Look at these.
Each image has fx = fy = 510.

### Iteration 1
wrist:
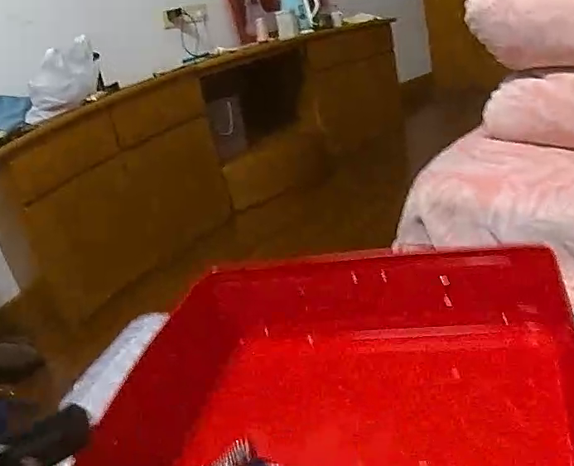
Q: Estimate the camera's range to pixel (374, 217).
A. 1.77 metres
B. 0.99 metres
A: A
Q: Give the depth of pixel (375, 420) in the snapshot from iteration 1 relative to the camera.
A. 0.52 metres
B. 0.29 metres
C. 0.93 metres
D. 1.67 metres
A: B

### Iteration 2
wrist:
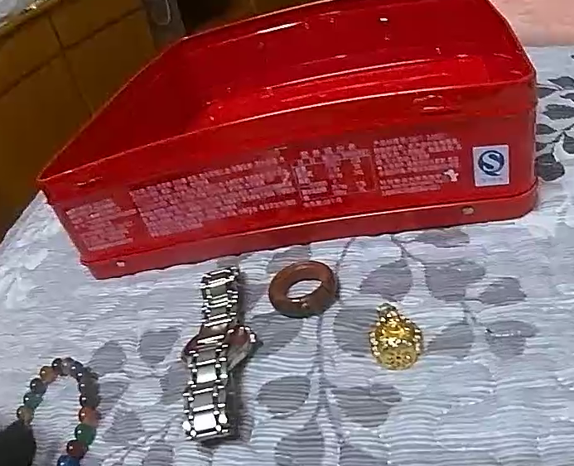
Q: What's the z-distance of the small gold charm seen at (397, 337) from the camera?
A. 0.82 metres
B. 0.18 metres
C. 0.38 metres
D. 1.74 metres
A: B
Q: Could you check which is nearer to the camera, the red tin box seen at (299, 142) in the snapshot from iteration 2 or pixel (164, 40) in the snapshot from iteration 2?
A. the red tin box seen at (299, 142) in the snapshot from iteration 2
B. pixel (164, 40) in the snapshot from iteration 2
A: A

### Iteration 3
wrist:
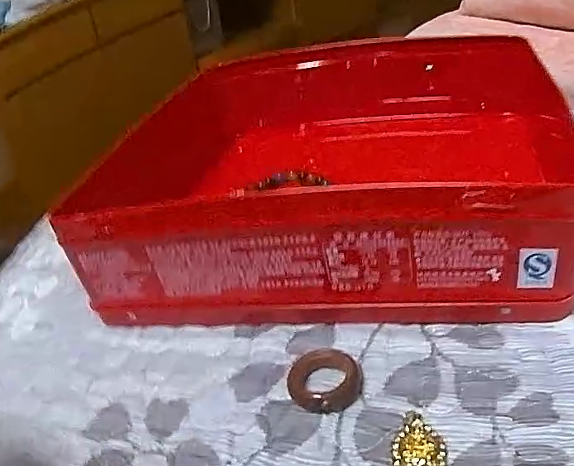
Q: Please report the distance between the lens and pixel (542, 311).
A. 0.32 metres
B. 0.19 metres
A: B
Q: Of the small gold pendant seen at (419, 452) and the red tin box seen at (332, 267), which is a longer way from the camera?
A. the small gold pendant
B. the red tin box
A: B

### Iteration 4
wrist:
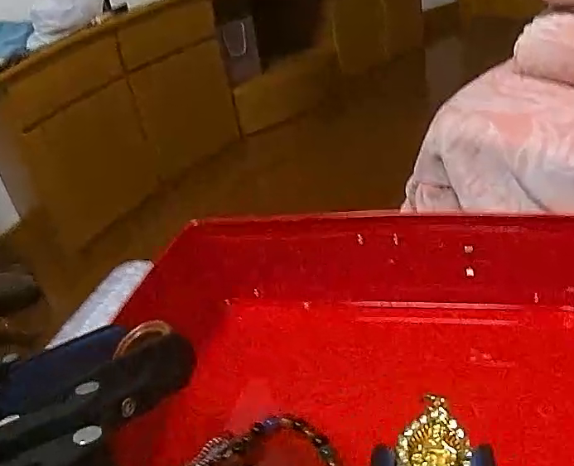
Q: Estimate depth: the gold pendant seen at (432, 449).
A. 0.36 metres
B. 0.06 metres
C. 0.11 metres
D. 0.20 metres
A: C
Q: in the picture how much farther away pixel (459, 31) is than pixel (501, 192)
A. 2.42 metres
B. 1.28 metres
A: A
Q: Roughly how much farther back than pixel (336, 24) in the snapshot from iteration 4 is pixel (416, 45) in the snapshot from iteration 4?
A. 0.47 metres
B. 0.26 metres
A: A
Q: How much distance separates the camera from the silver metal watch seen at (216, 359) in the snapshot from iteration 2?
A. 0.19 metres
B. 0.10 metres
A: A

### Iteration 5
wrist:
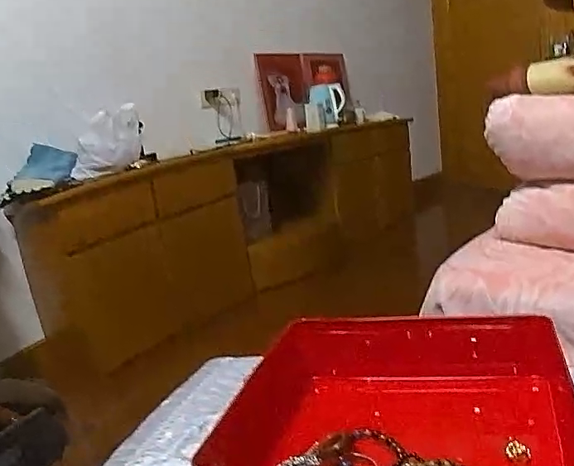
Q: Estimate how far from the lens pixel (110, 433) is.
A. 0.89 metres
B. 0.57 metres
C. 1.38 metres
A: C

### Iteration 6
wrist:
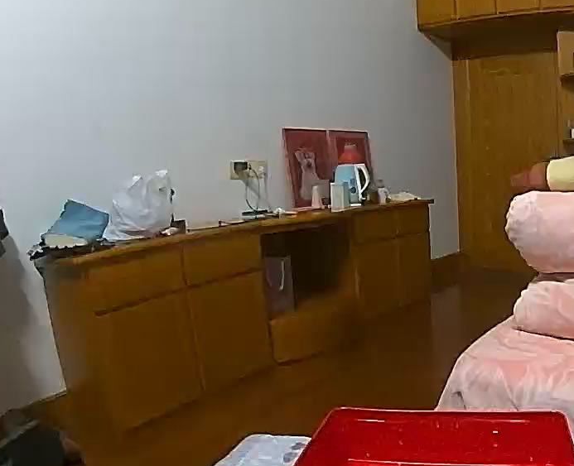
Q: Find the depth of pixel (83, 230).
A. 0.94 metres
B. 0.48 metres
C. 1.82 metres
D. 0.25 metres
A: C
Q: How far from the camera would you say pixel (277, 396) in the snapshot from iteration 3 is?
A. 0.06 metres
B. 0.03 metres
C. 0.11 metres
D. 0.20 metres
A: D
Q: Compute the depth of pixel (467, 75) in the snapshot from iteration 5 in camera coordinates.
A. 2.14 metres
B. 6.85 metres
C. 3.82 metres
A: C
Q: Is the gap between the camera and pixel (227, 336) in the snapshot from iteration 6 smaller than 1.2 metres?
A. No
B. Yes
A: A
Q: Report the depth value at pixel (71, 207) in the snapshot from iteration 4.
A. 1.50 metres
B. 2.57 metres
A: A
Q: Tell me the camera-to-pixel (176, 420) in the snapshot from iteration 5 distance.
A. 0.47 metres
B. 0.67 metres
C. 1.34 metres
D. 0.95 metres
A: A
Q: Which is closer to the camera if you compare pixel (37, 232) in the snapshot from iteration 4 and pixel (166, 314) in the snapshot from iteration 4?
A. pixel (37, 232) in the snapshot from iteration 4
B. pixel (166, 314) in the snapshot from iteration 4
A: B
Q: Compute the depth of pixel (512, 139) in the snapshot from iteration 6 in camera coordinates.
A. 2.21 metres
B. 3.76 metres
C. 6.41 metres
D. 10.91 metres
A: B
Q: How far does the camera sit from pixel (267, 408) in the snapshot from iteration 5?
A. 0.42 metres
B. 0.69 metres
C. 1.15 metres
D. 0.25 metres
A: A
